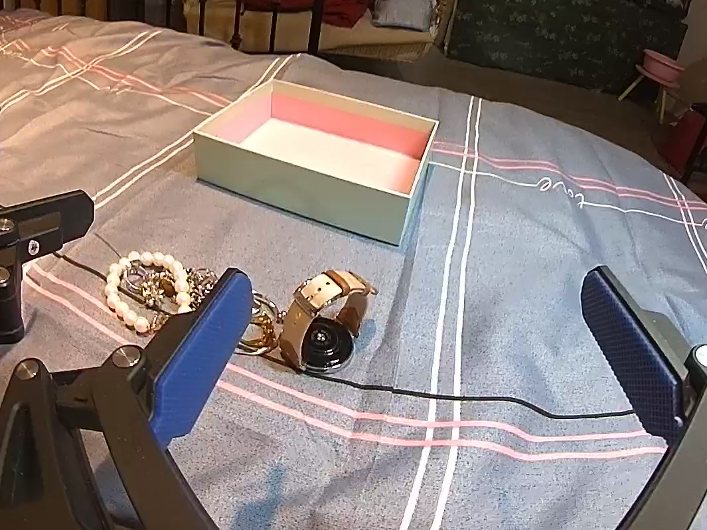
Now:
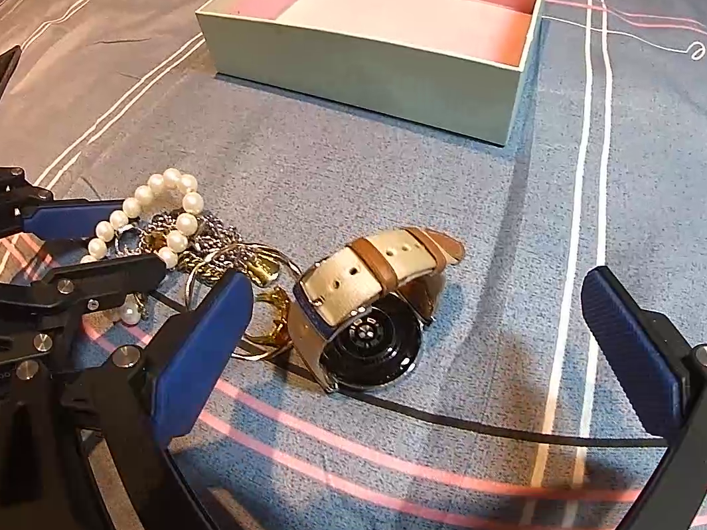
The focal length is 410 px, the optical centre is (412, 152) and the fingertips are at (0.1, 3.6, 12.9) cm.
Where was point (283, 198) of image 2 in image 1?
[259, 266]
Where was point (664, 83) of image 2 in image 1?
[514, 207]
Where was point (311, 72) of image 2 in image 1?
[269, 187]
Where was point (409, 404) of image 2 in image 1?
[348, 380]
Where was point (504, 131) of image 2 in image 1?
[398, 236]
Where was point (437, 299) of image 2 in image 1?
[361, 325]
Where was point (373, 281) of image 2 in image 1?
[338, 289]
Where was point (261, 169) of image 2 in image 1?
[242, 247]
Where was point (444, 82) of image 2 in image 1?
[359, 203]
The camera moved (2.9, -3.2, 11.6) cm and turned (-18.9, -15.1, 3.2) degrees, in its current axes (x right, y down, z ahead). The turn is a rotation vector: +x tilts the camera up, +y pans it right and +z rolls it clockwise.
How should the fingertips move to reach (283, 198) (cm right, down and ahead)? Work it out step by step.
Same point in image 1: (259, 266)
Lens distortion: too large to triangulate
Depth ≈ 18.5 cm
Right of the camera ≈ -6.1 cm
Down from the camera ≈ 2.2 cm
Offset = (right, down, depth) - fingertips = (-6.1, 2.2, 18.5) - (0.1, 3.6, 12.9) = (-6.2, -1.4, 5.6) cm
Between the fingers? no
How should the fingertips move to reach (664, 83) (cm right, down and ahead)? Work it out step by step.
Same point in image 1: (514, 207)
Lens distortion: too large to triangulate
Depth ≈ 24.1 cm
Right of the camera ≈ 17.4 cm
Down from the camera ≈ -4.8 cm
Offset = (right, down, depth) - fingertips = (17.4, -4.8, 24.1) - (0.1, 3.6, 12.9) = (17.3, -8.4, 11.2) cm
Between the fingers? no
